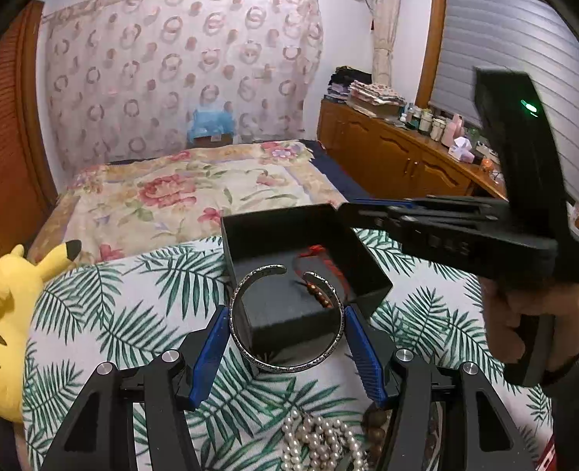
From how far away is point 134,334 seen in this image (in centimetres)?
18.0

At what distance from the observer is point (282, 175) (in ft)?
3.54

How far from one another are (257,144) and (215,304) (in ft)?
4.14

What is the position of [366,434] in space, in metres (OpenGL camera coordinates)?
(0.065, -0.163, -0.138)

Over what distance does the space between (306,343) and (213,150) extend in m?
1.23

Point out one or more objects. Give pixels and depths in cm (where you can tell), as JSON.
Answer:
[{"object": "black box", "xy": [370, 291]}, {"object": "red cord bracelet", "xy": [320, 295]}, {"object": "yellow plush toy", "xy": [6, 307]}, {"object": "palm-leaf cloth", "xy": [133, 315], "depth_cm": 19.5}, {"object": "silver cuff bangle", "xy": [285, 363]}, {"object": "pearl necklace", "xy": [323, 451]}]

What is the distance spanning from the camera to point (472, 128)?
1.08 m

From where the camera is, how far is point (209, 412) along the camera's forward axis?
5.63 inches

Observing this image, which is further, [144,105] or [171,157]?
[144,105]

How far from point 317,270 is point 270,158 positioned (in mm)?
1056

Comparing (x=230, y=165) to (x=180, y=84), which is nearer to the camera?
(x=230, y=165)

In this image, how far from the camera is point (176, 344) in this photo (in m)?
0.18

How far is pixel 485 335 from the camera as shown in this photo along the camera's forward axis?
213 millimetres

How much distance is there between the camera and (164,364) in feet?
0.22

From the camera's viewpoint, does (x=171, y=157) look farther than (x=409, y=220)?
Yes

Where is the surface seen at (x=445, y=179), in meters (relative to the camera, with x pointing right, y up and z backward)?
(0.844, 0.318, -1.071)

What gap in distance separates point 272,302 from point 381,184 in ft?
5.00

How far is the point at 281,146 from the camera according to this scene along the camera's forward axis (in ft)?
4.40
